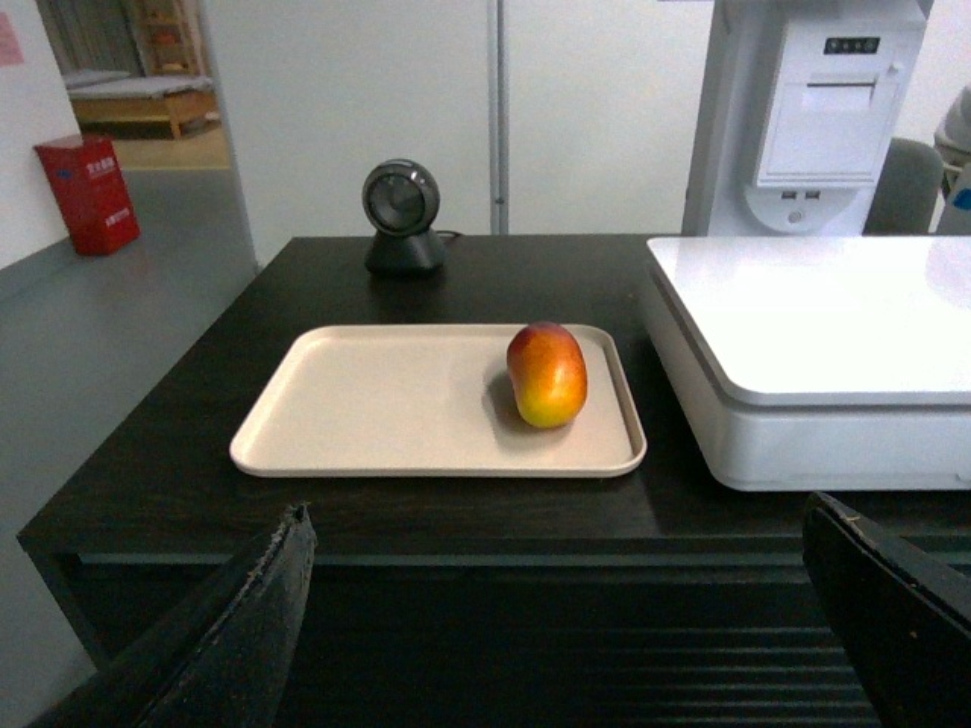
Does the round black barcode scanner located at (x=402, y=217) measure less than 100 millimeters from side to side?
Yes
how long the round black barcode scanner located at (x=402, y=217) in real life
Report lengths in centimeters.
13.3 centimeters
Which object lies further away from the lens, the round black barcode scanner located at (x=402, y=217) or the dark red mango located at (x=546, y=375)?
The round black barcode scanner
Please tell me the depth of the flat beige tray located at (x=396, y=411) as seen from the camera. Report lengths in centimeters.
49.3 centimeters
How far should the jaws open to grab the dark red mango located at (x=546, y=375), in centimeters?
5.8 centimeters
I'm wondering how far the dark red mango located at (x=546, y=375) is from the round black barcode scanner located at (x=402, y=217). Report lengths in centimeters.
36.5 centimeters
